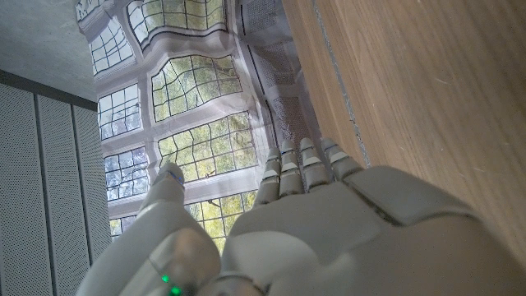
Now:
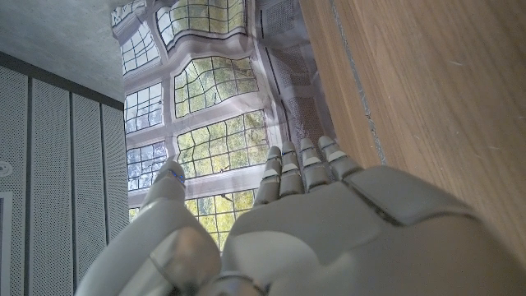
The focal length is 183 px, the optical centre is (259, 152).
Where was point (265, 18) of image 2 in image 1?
[246, 13]
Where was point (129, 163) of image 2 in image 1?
[107, 171]
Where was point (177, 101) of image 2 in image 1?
[156, 104]
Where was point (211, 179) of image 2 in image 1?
[197, 185]
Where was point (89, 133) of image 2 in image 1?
[61, 138]
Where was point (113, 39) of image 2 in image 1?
[80, 35]
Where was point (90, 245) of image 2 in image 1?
[70, 257]
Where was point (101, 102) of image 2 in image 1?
[72, 103]
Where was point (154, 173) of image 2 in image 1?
[135, 180]
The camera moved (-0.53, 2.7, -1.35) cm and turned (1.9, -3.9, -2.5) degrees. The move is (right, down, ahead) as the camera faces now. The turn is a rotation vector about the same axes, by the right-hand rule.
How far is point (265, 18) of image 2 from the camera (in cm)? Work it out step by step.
Same point in image 1: (246, 13)
Lens distortion: small, but non-square pixels can throw off triangulation
Depth by eye ≈ 72.2 cm
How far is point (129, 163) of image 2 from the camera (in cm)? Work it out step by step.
Same point in image 1: (107, 171)
Lens distortion: small
With the camera's turn undone = (107, 171) rotated by (-1.9, 3.9, 2.5) degrees = (126, 170)
Disparity in y = 170 - 163 = 7 px, too small to triangulate
Depth by eye ≈ 76.6 cm
